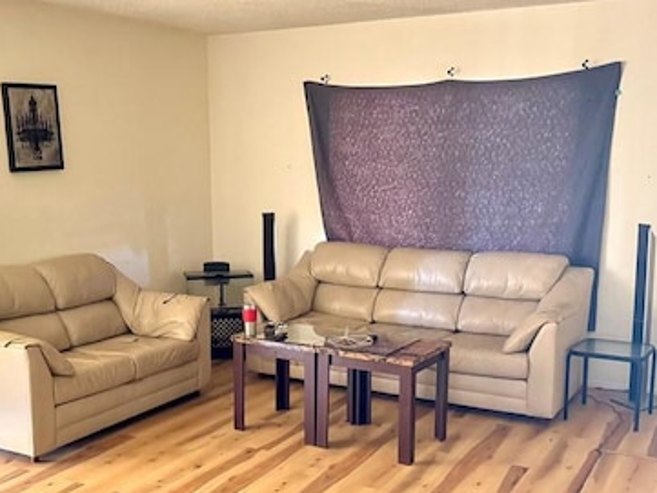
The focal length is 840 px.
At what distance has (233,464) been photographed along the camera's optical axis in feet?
12.7

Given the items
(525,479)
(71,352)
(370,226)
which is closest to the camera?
(525,479)

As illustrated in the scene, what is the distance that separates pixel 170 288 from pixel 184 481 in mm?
2541

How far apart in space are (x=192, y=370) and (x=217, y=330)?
40.6 inches

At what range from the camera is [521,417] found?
15.2 feet

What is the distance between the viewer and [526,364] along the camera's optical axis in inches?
176

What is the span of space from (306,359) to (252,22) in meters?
2.61

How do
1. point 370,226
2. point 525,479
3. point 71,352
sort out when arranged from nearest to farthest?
point 525,479 → point 71,352 → point 370,226

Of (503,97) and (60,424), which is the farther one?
(503,97)

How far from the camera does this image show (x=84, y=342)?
471 cm

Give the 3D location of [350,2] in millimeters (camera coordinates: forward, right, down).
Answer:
(4990, 120, -1396)

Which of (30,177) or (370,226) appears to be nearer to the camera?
(30,177)

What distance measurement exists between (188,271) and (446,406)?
2549 millimetres

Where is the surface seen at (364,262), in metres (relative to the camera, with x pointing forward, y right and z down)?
(5.54, 0.24, 0.11)

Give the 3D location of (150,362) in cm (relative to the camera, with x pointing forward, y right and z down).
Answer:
(448, -97, 63)

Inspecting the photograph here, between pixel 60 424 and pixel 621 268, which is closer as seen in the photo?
pixel 60 424

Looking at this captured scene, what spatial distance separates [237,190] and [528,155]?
2.22 metres

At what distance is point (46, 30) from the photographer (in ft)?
16.2

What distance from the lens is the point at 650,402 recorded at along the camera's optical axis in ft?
15.6

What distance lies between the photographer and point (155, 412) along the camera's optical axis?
184 inches

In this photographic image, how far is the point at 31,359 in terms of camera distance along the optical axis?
378cm

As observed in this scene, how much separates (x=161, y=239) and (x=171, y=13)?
5.05ft

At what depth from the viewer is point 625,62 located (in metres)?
5.03
